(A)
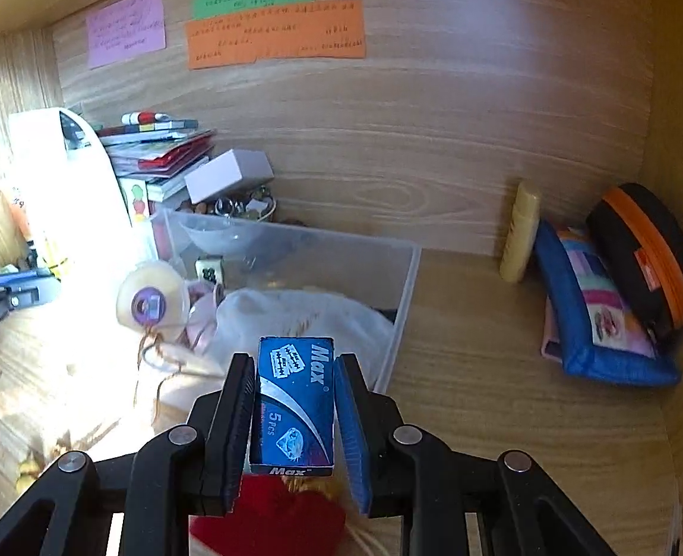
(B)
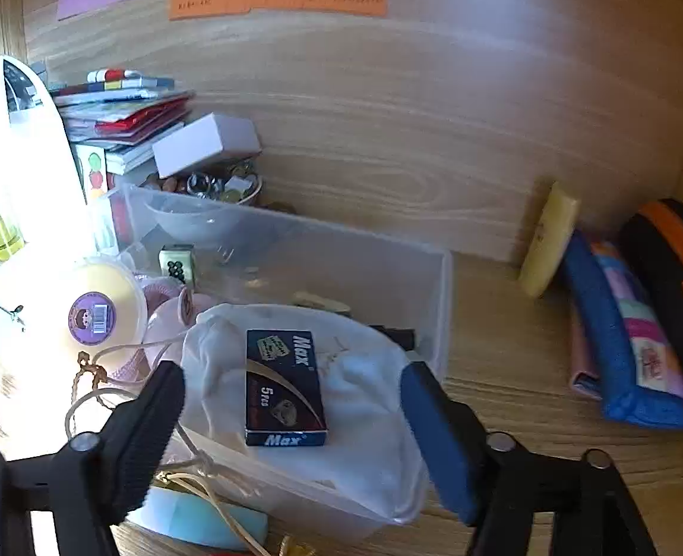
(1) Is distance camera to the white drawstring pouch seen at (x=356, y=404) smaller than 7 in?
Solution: Yes
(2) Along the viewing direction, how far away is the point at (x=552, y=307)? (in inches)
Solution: 11.9 in
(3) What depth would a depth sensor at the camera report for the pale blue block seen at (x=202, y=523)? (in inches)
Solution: 5.2 in
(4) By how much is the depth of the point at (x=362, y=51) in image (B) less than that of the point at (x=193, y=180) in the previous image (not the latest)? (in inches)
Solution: 3.7 in
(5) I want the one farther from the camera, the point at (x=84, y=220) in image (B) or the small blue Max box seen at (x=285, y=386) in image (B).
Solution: The point at (x=84, y=220) in image (B)
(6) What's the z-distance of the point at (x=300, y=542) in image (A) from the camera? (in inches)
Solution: 6.0 in
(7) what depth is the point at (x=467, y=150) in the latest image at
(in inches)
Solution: 11.8 in
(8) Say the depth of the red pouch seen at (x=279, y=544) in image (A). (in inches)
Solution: 5.9 in
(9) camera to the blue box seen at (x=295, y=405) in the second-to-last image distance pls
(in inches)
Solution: 4.3 in
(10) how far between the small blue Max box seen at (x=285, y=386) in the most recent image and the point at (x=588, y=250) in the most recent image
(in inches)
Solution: 10.9 in
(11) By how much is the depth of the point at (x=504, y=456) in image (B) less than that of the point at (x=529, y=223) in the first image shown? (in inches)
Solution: 9.7 in
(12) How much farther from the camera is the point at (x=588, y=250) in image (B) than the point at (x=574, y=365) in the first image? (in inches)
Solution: 1.7 in
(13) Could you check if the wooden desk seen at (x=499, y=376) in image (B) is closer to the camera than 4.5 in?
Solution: No
